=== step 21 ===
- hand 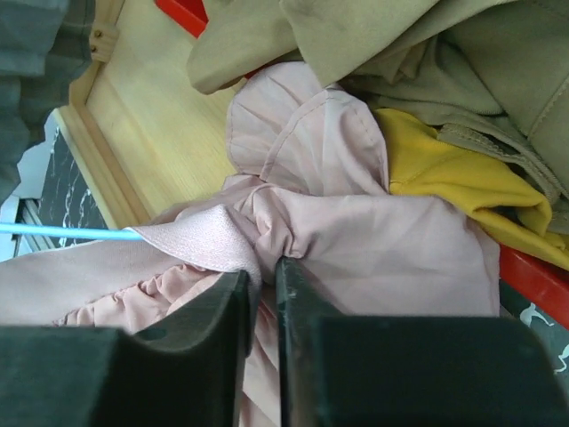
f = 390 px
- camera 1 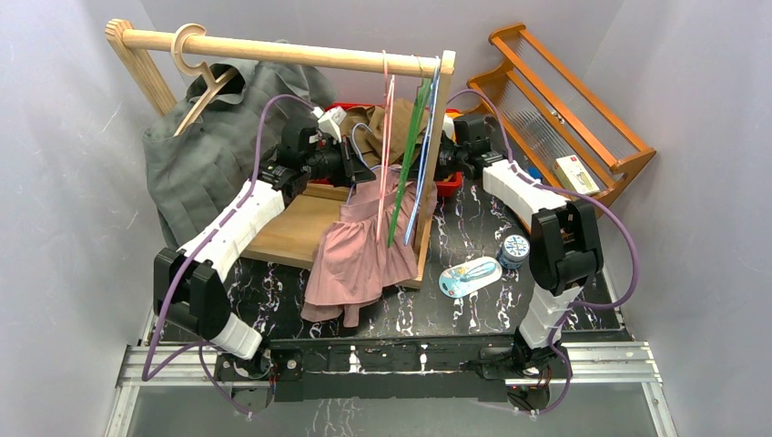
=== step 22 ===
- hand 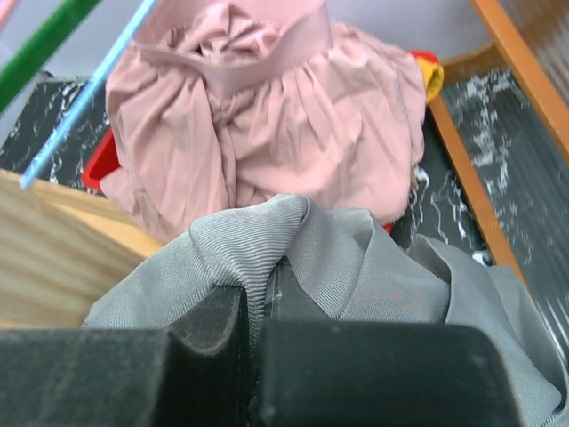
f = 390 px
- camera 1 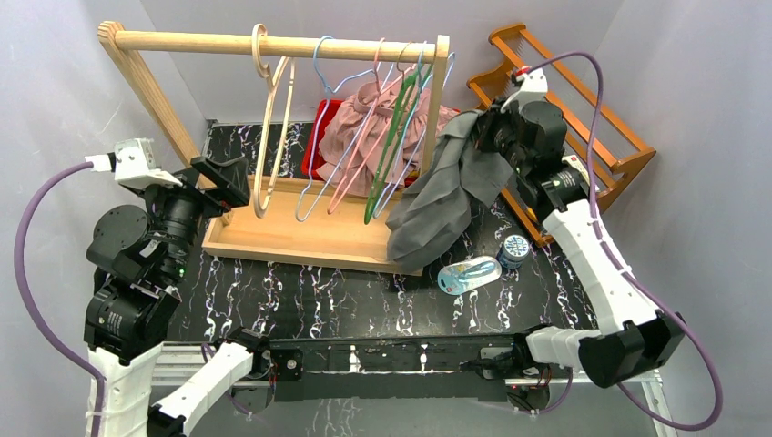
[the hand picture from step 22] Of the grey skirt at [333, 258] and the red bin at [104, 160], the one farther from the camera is the red bin.
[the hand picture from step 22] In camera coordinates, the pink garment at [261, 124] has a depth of 37.5 centimeters.
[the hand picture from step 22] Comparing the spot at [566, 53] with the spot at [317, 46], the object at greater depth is the spot at [566, 53].
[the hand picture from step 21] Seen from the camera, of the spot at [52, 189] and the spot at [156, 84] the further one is the spot at [52, 189].
